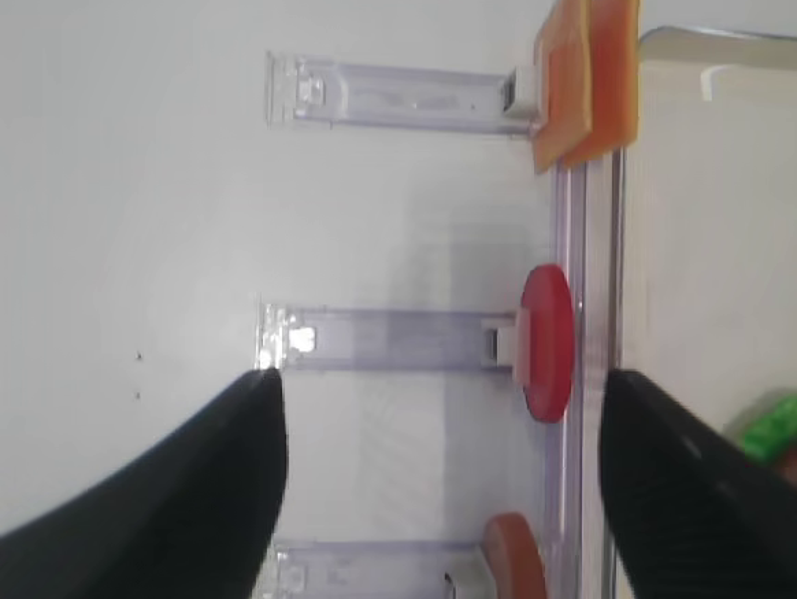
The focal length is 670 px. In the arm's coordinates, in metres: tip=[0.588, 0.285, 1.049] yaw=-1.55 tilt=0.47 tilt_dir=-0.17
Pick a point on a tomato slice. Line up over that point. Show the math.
Tomato slice: at (548, 339)
Going straight down, the gripper lands at: (393, 330)
Error right in the picture ≈ 0.070 m
Error up in the picture ≈ -0.001 m
Picture right, in the arm's axes = (cos(yaw), sin(yaw)) = (cos(-1.55), sin(-1.55)) = (0.021, -1.000)
Picture up, in the arm's axes = (-sin(yaw), cos(yaw)) = (1.000, 0.021)
Move = error right × picture right + error up × picture up = 0.070 × (0.021, -1.000) + (-0.001) × (1.000, 0.021) = (0.000, -0.070) m
Goal = tip + move = (0.588, 0.285) + (0.000, -0.070) = (0.588, 0.215) m
Distance to move = √(0.000² + (-0.070)²) = 0.070 m
Already lined up (within 0.02 m)? 0.070 ≥ 0.02, so no
